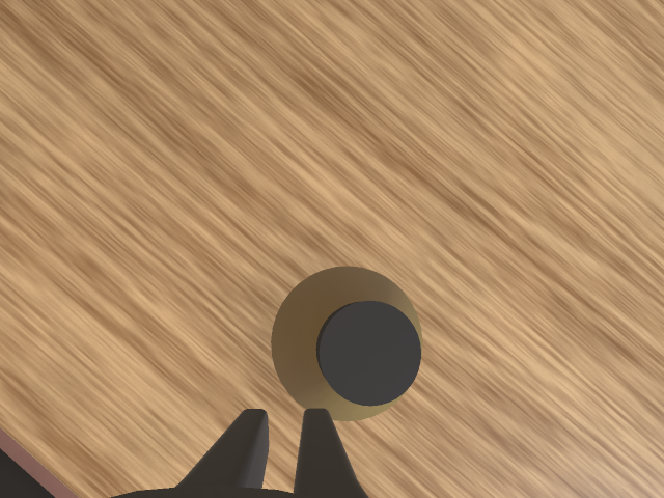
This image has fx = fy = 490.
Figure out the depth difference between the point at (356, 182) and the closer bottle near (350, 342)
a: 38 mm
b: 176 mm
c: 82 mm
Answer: b
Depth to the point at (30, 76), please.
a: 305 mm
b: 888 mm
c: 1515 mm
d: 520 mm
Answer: a
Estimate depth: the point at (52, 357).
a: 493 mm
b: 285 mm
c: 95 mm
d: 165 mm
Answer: b
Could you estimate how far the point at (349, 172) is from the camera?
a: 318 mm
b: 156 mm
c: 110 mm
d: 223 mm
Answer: a
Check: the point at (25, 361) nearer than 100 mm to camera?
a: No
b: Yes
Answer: a
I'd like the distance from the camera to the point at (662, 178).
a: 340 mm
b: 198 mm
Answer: a
